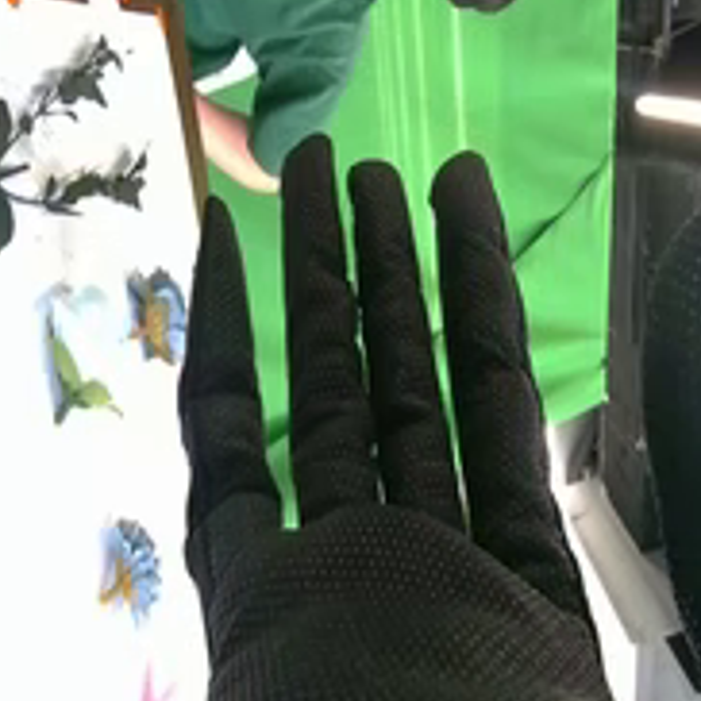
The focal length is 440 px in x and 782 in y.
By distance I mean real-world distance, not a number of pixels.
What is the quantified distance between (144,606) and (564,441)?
360.8cm

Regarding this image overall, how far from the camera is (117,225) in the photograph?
293 mm

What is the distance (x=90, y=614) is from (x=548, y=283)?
139.0cm

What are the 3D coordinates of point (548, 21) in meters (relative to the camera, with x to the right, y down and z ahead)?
(0.582, -0.543, 1.231)

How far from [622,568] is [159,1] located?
320.7 cm

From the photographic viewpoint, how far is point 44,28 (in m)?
0.243

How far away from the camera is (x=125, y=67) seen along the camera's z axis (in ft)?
1.069

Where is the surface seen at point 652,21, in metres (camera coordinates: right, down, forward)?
(1.449, -0.888, 1.978)

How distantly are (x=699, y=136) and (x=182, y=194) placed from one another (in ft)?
6.633

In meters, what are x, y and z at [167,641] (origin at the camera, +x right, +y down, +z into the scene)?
(-0.120, 0.108, 0.293)

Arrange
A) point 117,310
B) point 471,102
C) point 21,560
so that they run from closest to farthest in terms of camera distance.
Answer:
point 21,560
point 117,310
point 471,102

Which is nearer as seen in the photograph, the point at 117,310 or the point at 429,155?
the point at 117,310

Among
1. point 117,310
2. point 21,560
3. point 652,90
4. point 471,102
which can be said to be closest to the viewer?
point 21,560

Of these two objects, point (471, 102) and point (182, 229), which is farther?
point (471, 102)

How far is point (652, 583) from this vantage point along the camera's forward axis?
8.639 ft

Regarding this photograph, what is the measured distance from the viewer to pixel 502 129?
1.275 m

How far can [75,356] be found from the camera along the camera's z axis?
21.6 cm

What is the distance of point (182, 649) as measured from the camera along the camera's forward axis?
1.019 ft

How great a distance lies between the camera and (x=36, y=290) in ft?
0.712

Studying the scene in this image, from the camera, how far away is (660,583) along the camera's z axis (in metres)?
2.619

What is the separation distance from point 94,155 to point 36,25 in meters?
0.049

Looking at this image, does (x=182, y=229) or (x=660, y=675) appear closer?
(x=182, y=229)

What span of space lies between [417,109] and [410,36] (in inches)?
4.64
